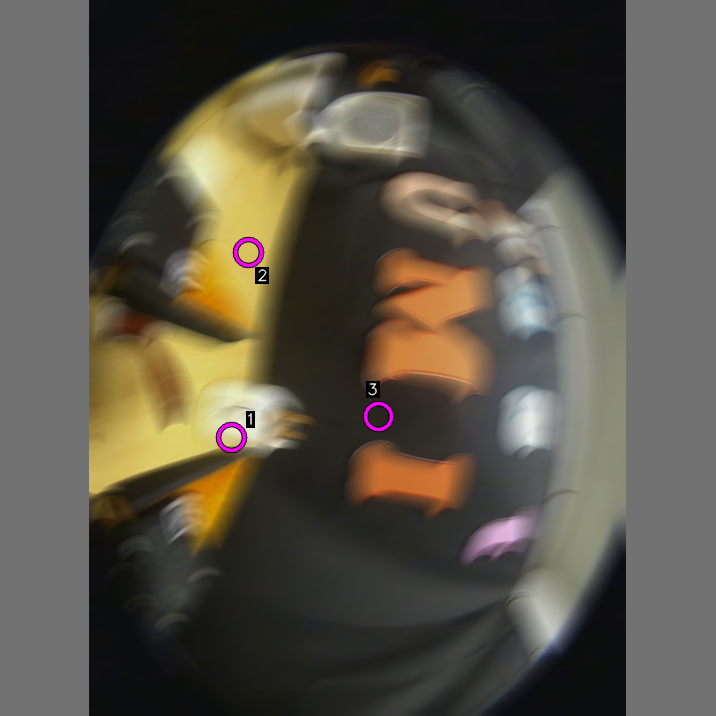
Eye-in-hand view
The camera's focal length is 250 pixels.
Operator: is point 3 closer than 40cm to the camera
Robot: No.
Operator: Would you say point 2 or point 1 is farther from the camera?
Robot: point 2
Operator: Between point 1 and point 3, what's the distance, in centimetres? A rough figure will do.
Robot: 38
